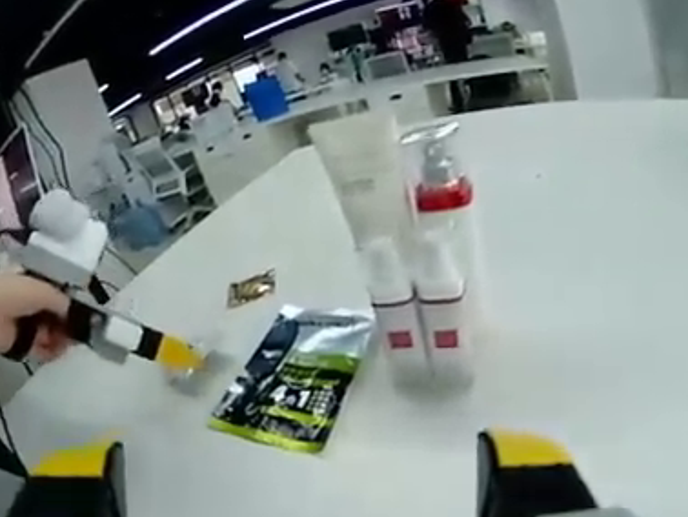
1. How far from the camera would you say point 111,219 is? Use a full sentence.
Seen from the camera, point 111,219 lies at a depth of 3.370m.
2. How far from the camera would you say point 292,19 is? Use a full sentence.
Seen from the camera, point 292,19 lies at a depth of 4.866m.
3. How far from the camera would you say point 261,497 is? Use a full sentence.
Seen from the camera, point 261,497 lies at a depth of 0.215m.
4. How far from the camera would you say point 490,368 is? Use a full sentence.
Seen from the camera, point 490,368 lies at a depth of 0.262m.
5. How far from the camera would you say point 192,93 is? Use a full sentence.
Seen from the camera, point 192,93 lies at a depth of 4.797m.
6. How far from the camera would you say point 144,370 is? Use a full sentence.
Seen from the camera, point 144,370 lies at a depth of 0.384m.
